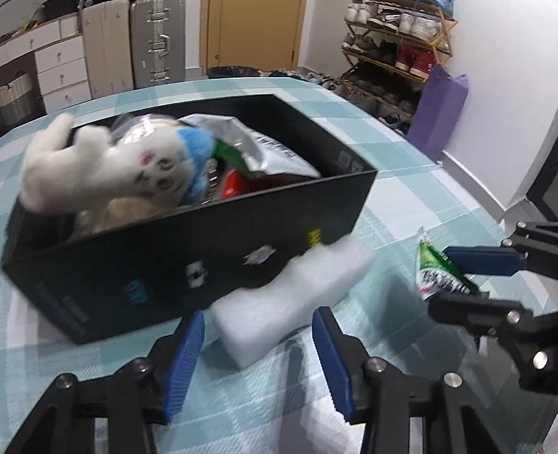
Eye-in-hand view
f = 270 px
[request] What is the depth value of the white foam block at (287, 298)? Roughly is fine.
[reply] The white foam block at (287, 298) has a depth from the camera of 0.13 m.
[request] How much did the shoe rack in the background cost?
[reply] Can't tell from the photo.
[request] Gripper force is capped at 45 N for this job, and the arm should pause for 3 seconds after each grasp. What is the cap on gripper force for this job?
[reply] 45 N
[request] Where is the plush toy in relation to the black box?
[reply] The plush toy is in the black box, with part of it sticking out over the edge.
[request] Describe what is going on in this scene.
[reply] A black box holding a plush toy and some shiny packaging sits on a table with a blue and white checked cover. A white, ridged object is in front of it near the gripper's jaws, and another gripper at the right has a small green and white packet by it. Behind the table are suitcases, white drawers, a door and a rack of shoes.
